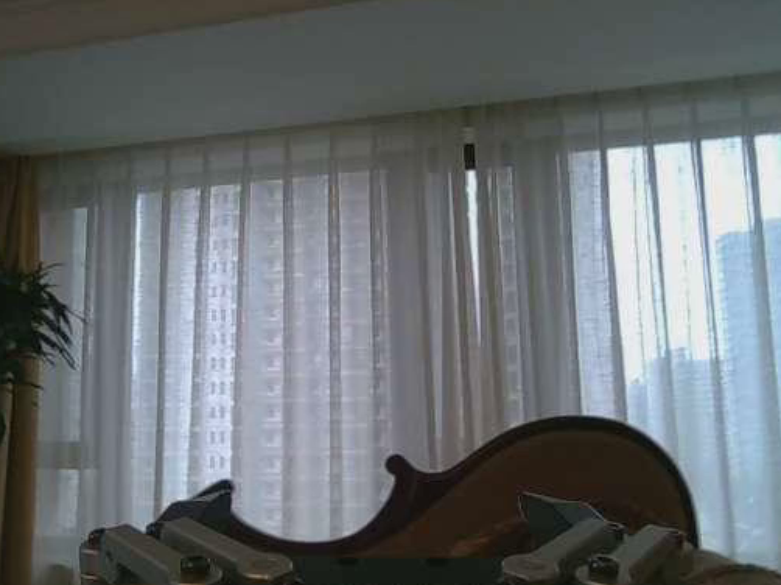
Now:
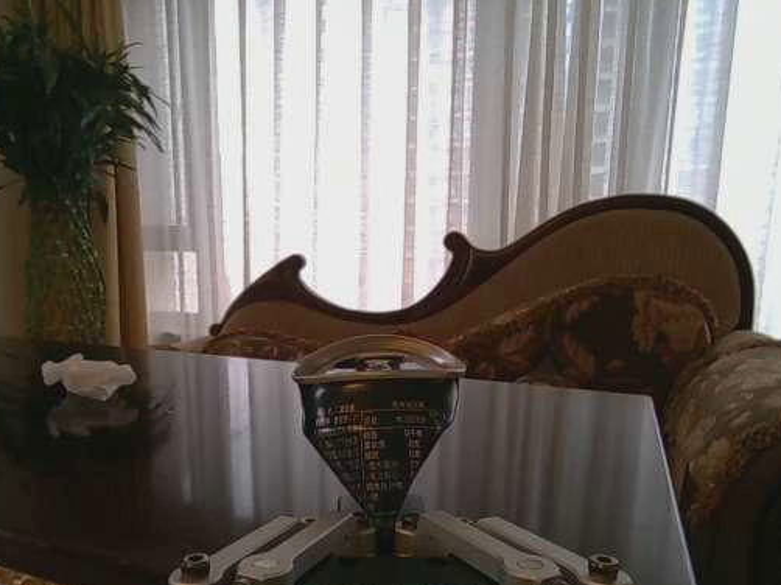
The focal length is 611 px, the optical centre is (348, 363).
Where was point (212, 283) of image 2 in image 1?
[116, 507]
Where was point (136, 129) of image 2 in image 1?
[47, 347]
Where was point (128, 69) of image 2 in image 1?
[45, 288]
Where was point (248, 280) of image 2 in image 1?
[159, 504]
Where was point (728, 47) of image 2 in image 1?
[611, 285]
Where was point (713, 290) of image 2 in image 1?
[659, 509]
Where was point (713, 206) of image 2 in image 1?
[624, 420]
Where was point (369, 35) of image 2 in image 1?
[291, 263]
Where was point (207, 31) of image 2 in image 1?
[128, 254]
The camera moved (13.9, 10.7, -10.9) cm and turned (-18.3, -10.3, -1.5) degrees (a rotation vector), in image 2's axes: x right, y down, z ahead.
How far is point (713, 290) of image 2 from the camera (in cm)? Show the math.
In image 1: (659, 509)
Lens distortion: small
Corrected for the turn = (659, 509) rotated by (18.3, 10.3, 1.5) degrees = (800, 326)
Shift in x = 800 − 713 = 87 px
Pixels from centre = 800 − 348 = 452 px
Depth = (focal length × move right − pixels from centre × move ahead) ÷ shift = (611 × 13.9 − 452 × (-10.9)) ÷ 87 = (8492.9 − (-4926.8)) ÷ 87 = 13419.7 ÷ 87 = 154.2 cm
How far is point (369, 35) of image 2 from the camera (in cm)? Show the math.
In image 1: (291, 263)
Lens distortion: small
Corrected for the turn = (291, 263) rotated by (18.3, 10.3, 1.5) degrees = (408, 43)
Shift in x = 408 − 369 = 39 px
Pixels from centre = 408 − 348 = 60 px
Depth = (focal length × move right − pixels from centre × move ahead) ÷ shift = (611 × 13.9 − 60 × (-10.9)) ÷ 39 = (8492.9 − (-654)) ÷ 39 = 9146.9 ÷ 39 = 234.5 cm
